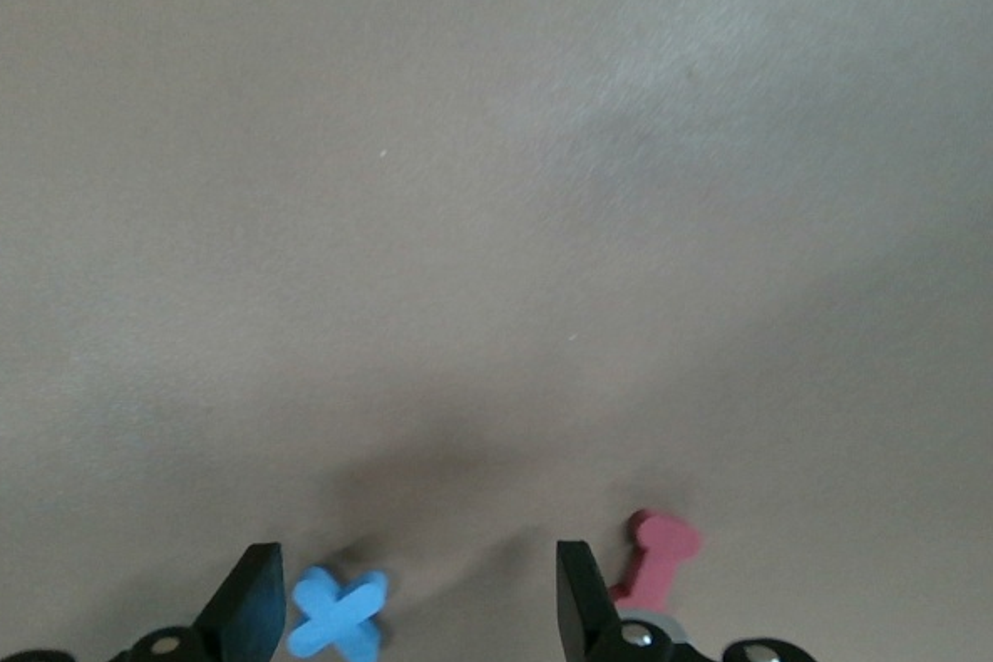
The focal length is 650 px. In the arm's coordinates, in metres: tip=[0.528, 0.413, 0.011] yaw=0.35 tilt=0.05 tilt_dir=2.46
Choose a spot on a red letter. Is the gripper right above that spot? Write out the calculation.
Red letter: pixel (655, 552)
Where the gripper would land: (422, 541)
Error right in the image ≈ 0.063 m
Error up in the image ≈ -0.002 m
Image right, in the arm's axes = (cos(yaw), sin(yaw)) = (cos(0.35), sin(0.35)) = (0.939, 0.343)
Image up, in the arm's axes = (-sin(yaw), cos(yaw)) = (-0.343, 0.939)
Move = error right * image right + error up * image up = 0.063 * (0.939, 0.343) + (-0.002) * (-0.343, 0.939) = (0.060, 0.020) m
Goal = tip + move = (0.528, 0.413) + (0.060, 0.020) = (0.588, 0.433) m
Distance to move = sqrt(0.060^2 + 0.020^2) = 0.063 m
Lined up (within 0.02 m)? 0.063 >= 0.02, so no
